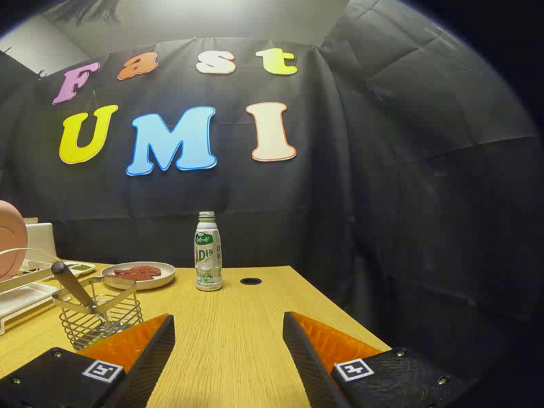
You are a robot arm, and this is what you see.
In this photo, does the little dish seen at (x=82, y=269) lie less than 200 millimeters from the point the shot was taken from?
no

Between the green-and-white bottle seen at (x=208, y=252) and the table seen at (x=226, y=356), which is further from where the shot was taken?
The green-and-white bottle is more distant.

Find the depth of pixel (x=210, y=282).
About 441 millimeters from the camera.

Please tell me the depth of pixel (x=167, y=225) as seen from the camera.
Maybe 697 millimeters.

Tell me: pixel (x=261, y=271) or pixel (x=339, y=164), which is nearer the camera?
It's pixel (x=261, y=271).

